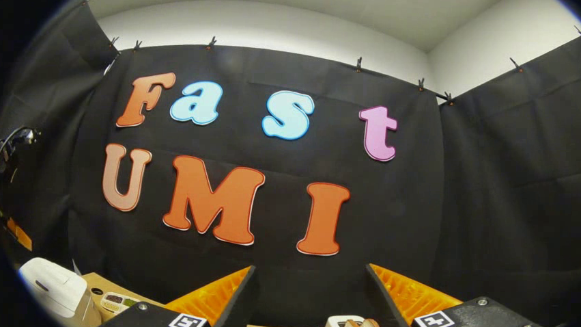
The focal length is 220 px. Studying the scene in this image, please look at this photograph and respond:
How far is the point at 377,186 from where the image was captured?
83.2 centimetres

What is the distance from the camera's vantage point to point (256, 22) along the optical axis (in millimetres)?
1669

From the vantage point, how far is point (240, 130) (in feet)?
2.638

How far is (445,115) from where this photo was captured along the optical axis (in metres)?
1.013

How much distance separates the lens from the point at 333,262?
73.2 centimetres

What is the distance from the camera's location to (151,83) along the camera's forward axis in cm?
78.2

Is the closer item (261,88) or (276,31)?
(261,88)

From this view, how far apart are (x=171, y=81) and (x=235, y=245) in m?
0.809

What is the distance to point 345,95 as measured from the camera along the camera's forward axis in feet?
3.033

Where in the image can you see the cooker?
(53, 286)

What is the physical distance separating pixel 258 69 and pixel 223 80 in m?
0.161

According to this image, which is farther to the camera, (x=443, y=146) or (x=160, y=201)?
(x=443, y=146)

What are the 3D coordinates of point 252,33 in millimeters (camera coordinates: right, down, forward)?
(-377, -1340, 1643)

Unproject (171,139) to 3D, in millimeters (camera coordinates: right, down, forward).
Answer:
(-463, -106, 758)

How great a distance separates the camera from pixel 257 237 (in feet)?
2.386

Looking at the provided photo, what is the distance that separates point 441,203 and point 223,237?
3.231 ft

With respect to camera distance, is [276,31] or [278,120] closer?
[278,120]

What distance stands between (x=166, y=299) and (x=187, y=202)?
0.516m
